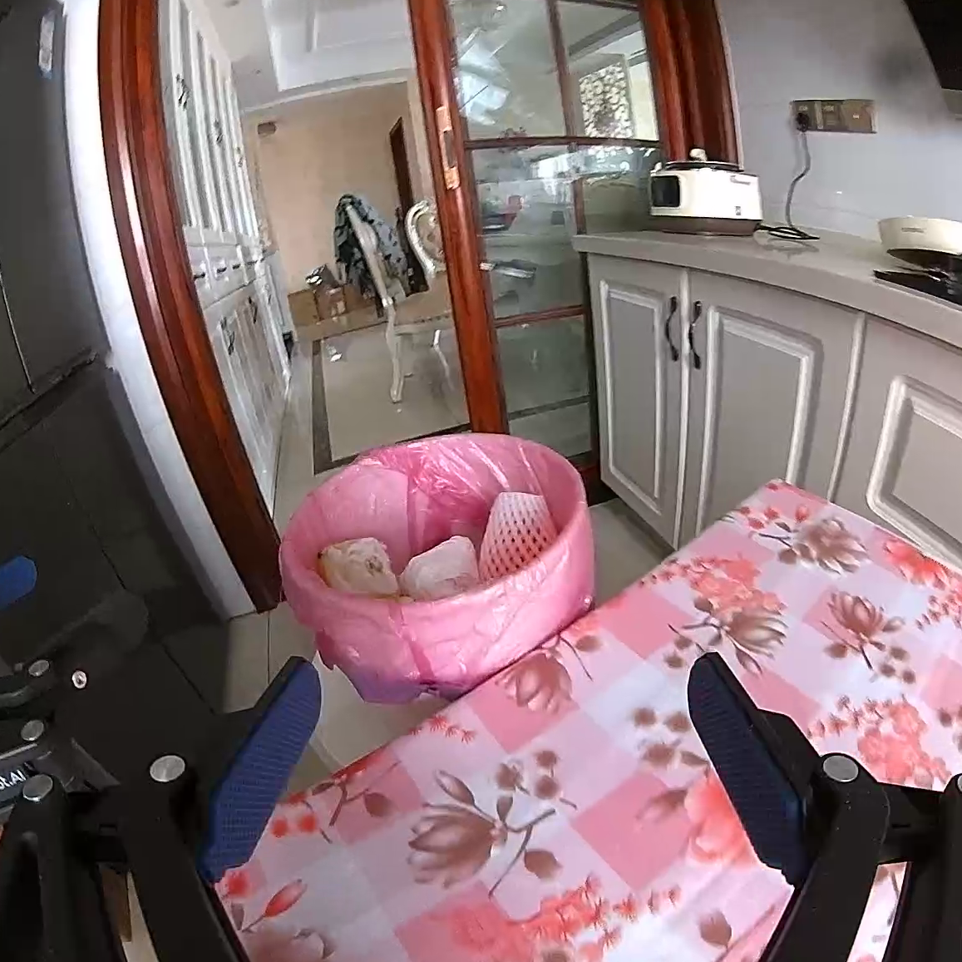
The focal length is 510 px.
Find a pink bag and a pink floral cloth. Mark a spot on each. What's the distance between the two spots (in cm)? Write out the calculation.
Pink bag: at (416, 495), depth ≈ 49.9 cm
Pink floral cloth: at (540, 878), depth ≈ 21.8 cm
Gap across the image ≈ 23.7 cm
Depth gap = 49.9 - 21.8 = 28.1 cm
Distance = √(gap across the image² + depth gap²) = √(23.7² + 28.1²) = 36.8 cm
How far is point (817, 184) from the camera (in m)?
0.90
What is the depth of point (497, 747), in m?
0.29
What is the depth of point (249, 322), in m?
2.00
